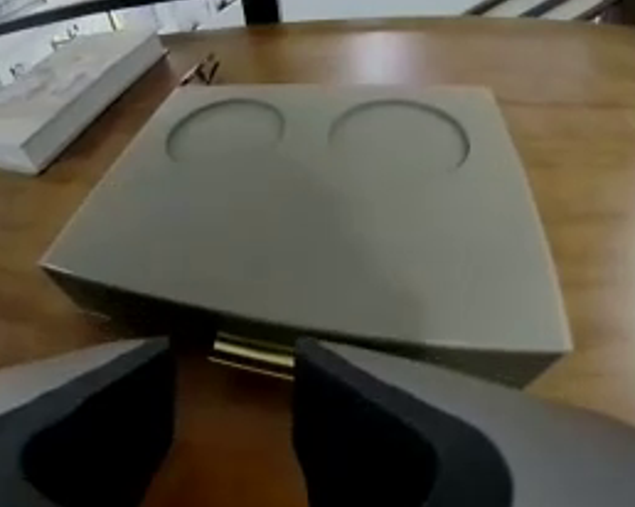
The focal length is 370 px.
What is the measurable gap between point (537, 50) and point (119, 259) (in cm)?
47.2

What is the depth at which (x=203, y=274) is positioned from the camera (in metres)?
0.163

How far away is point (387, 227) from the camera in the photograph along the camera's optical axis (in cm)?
17.5

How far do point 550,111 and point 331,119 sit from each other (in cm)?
21.7

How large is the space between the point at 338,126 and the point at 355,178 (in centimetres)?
4.9

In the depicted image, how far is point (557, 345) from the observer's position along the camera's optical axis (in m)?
0.137

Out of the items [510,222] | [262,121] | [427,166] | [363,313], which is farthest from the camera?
[262,121]

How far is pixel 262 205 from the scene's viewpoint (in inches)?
7.36

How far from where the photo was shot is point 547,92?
0.322 m

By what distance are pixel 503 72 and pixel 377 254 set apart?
0.303 meters

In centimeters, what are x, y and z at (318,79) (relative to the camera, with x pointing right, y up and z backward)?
(0.6, 17.6, -35.7)

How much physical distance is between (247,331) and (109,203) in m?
0.111

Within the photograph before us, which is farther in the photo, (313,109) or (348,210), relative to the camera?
(313,109)

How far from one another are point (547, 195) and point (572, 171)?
0.128ft

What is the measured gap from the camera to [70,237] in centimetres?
17.5

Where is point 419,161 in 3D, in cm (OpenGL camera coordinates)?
(5.7, 4.9, -20.2)

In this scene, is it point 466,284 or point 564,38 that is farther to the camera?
point 564,38

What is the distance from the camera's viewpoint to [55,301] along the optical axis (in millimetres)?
209

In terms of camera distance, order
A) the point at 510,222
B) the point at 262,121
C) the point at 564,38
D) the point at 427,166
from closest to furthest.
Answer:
the point at 510,222
the point at 427,166
the point at 262,121
the point at 564,38

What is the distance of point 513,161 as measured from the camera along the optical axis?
0.642 ft

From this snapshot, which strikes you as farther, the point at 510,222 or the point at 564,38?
the point at 564,38

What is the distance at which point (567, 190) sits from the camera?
0.247 metres

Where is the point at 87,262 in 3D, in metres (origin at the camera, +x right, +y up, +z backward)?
(-0.114, -0.009, -0.166)
